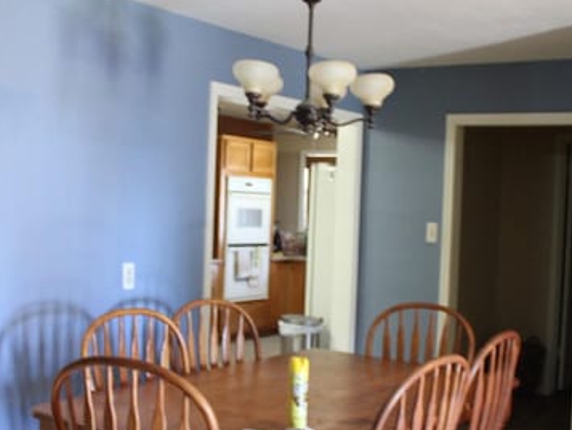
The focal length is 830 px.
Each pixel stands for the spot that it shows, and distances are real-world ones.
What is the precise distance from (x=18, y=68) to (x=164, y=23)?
2.79 ft

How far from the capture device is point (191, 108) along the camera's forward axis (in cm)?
400

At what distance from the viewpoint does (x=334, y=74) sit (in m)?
2.86

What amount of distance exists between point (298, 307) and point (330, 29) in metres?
4.65

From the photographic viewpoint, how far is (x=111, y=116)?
11.8ft

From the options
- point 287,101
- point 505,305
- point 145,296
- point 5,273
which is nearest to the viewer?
point 5,273

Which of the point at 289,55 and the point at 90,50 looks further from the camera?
the point at 289,55

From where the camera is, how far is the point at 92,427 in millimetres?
2034

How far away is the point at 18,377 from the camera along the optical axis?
10.6ft

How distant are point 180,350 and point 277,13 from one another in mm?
1615

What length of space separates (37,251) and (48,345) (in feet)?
1.29

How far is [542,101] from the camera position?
4.82m

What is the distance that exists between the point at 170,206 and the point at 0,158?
970 mm

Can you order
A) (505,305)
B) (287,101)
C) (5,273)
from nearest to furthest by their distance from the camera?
(5,273), (287,101), (505,305)

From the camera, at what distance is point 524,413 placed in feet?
18.5

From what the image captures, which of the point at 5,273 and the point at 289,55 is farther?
the point at 289,55

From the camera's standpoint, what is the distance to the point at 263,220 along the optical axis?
8076 millimetres

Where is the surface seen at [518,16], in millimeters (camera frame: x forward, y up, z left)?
(3752, 887, -1041)

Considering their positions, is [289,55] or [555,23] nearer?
[555,23]

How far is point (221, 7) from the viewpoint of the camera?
12.2ft

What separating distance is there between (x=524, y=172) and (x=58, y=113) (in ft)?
14.1

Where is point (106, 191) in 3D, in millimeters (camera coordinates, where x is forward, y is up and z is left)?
(3585, 101, 780)

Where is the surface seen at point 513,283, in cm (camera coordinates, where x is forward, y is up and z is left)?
(662, -54, -181)
